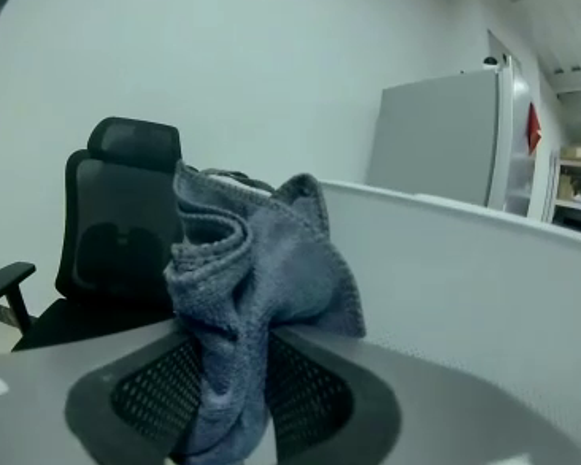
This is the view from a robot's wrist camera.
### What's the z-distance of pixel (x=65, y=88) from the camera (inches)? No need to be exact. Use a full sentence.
The distance between the lens and pixel (x=65, y=88) is 24 inches.

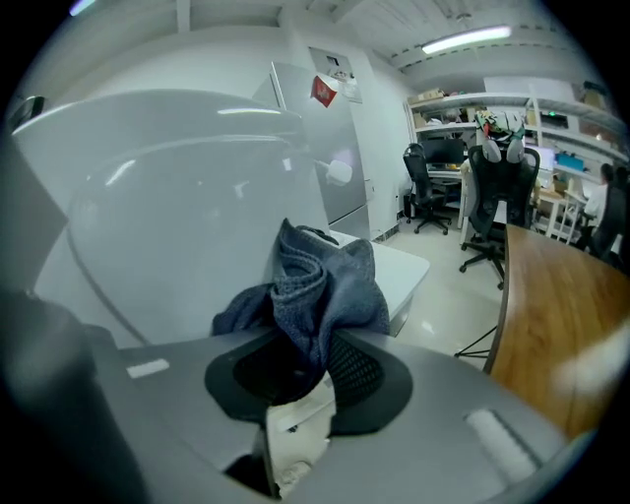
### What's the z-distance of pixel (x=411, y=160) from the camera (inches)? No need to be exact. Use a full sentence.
The distance between the lens and pixel (x=411, y=160) is 56 inches.

